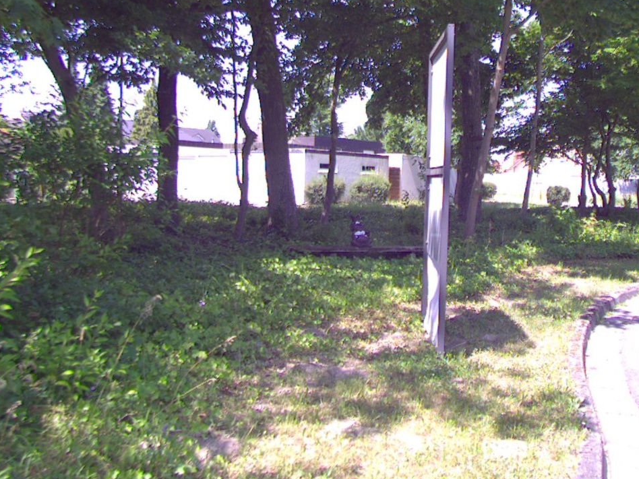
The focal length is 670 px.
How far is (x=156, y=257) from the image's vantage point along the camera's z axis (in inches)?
362

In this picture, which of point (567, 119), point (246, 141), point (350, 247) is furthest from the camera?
point (567, 119)

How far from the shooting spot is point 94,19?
312 inches

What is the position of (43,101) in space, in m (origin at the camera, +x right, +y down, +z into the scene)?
(-2.39, -1.16, 5.91)

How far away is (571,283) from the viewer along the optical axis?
9.45 meters

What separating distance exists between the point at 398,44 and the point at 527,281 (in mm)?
5828

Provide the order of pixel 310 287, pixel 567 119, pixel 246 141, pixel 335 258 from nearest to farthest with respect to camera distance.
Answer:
pixel 310 287, pixel 335 258, pixel 246 141, pixel 567 119

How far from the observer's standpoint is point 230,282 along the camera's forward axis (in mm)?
7063

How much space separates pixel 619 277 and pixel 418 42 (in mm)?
5804

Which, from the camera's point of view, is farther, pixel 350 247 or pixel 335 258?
pixel 350 247

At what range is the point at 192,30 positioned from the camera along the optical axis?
28.7ft

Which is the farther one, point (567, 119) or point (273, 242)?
point (567, 119)

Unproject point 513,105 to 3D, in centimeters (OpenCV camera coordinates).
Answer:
(740, -490, 2479)

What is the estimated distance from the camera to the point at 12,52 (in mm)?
12419

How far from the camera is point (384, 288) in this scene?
7.62 meters

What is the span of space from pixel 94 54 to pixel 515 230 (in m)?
8.86

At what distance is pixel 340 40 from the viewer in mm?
12646

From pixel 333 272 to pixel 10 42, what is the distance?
7712mm

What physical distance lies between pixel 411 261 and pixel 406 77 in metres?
12.9

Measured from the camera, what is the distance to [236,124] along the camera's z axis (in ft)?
35.9

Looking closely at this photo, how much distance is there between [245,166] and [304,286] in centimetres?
434

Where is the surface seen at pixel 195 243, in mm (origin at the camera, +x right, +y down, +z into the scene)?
(-1913, 51, 10611)

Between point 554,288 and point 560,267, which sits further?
point 560,267
